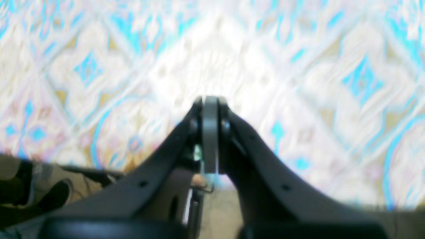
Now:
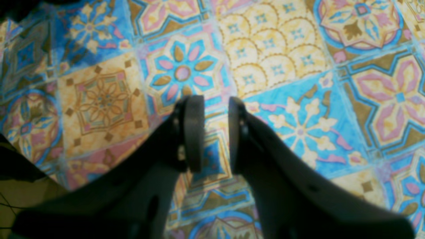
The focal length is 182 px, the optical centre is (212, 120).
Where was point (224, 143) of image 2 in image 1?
[101, 48]
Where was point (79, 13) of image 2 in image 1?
out of view
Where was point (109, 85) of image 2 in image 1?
out of view
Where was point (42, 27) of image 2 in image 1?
out of view
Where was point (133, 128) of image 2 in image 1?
[25, 73]
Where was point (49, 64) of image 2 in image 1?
out of view
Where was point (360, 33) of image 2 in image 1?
out of view
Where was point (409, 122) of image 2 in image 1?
out of view
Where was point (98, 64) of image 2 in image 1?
out of view
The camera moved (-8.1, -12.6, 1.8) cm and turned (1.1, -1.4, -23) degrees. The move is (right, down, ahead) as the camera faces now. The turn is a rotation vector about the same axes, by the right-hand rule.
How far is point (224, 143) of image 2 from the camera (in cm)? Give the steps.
Match in image 1: (101, 48)
Lens distortion: small
Corrected for the turn = (101, 48) rotated by (-1.1, 1.4, 23) degrees = (143, 17)
Disparity in y = 17 - 143 = -126 px
Pixels from centre = 17 - 120 = -103 px
Depth = (focal length × move down - pixels from centre × move ahead) / disparity = (182 × (-12.6) - (-103) × 1.8) / (-126) = (-2293.2 - (-185.4)) / (-126) = -2107.8 / (-126) = 16.7 cm
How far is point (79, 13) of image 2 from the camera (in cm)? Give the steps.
Match in image 1: out of view, so can't triangulate
Depth by eye ≈ 20.1 cm
